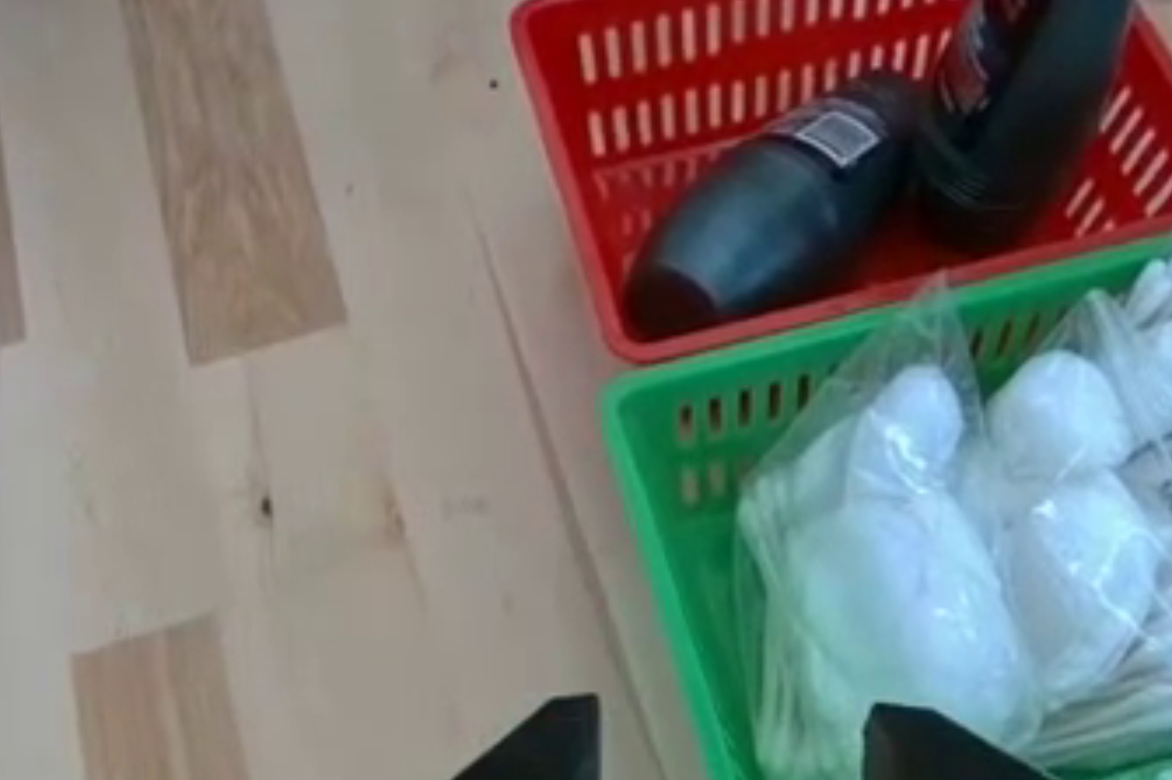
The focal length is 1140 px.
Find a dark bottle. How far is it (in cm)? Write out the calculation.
Location: (1030, 61)
Edges: (953, 40), (1104, 97)
Apparent span = sqrt((1104 - 953)^2 + (97 - 40)^2) = 161 px
True span: about 3.8 cm
Depth = focal length * true span / apparent span = 1140 * 3.8 / 161 = 26.9 cm
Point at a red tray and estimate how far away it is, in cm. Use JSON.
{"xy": [673, 50], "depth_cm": 30.8}
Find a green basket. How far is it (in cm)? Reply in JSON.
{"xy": [697, 414], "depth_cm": 25.7}
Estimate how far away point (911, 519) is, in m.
0.209
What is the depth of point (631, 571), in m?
0.290
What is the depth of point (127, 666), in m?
0.285
